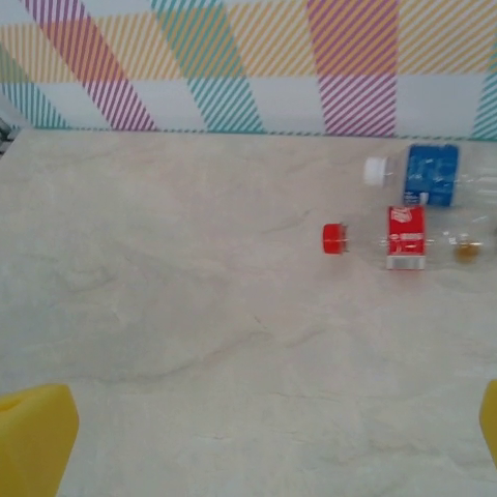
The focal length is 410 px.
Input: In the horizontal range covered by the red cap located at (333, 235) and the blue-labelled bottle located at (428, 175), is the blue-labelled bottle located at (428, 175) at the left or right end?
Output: Right.
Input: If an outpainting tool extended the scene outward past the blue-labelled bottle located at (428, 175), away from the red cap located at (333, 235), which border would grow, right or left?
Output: Right.
